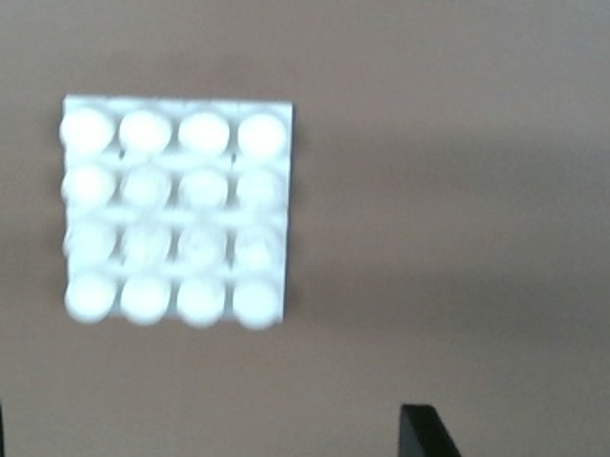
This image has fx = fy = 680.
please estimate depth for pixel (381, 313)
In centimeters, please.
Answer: Around 41.3 cm.
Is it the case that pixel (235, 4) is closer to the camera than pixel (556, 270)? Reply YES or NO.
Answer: YES
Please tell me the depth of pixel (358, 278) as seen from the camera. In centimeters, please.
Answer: 40.6 cm.
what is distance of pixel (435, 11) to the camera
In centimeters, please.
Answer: Approximately 36.3 cm.
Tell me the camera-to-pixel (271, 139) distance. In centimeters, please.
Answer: Maybe 36.4 cm.
